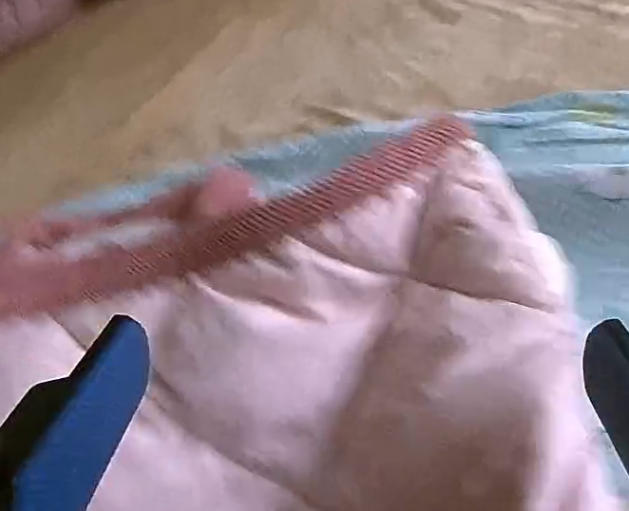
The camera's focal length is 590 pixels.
Operator: Estimate the camera's range to the spot at 246,0.
Robot: Approx. 30.6 in
Operator: Estimate the camera's range to the spot at 269,140.
Robot: Approx. 18.2 in
Operator: Estimate the camera's range to the spot at 194,156.
Robot: Approx. 19.1 in
Operator: Estimate the camera's range to the spot at 122,150.
Robot: Approx. 21.8 in
Operator: Estimate the camera's range to the spot at 399,42.
Robot: Approx. 20.1 in
Operator: Estimate the camera's range to the spot at 201,16.
Robot: Approx. 31.6 in
